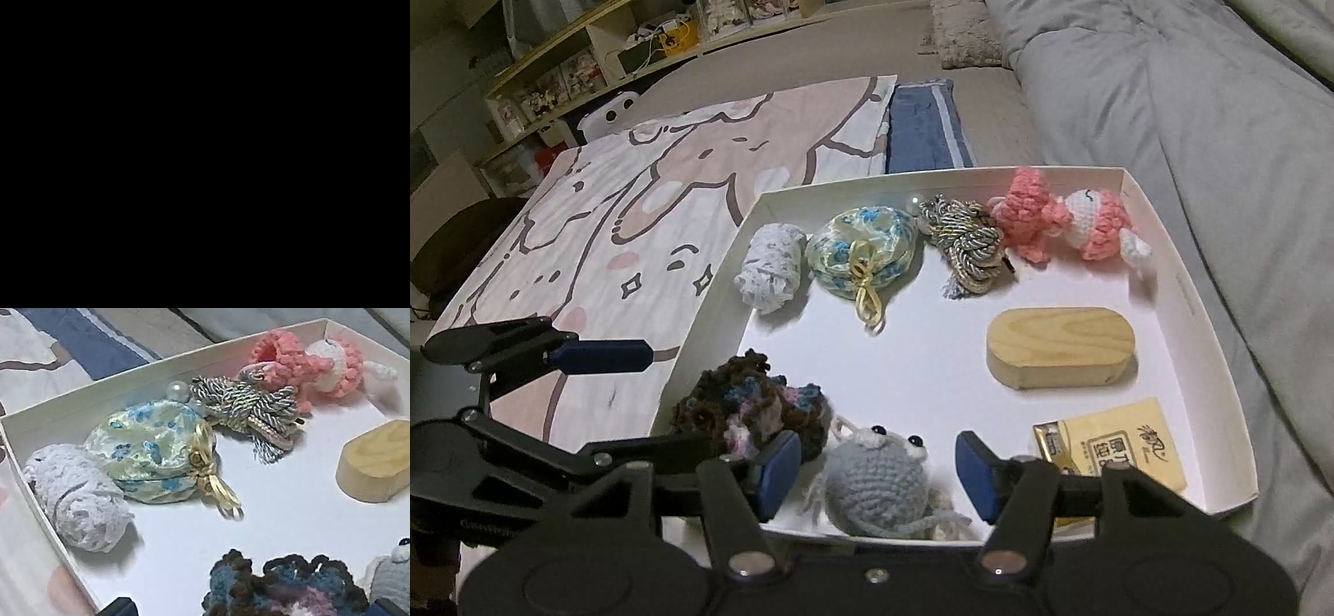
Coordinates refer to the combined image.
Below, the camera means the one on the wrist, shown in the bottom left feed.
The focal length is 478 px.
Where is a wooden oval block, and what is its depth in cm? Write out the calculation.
Pixel: (385, 460)
Edge pixels: (367, 432), (406, 489)
Apparent size = sqrt((406 - 367)^2 + (489 - 432)^2) = 69 px
True size: about 4.9 cm
Distance = focal length * true size / apparent size = 478 * 4.9 / 69 = 33.9 cm
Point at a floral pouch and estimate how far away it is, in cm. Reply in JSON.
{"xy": [152, 454], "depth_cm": 29.2}
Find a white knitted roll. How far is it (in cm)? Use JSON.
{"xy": [79, 498], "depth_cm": 23.9}
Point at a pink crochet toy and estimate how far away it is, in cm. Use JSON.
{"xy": [309, 361], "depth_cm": 36.4}
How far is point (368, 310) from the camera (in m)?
0.426
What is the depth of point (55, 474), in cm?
24.9
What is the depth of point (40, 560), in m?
0.256
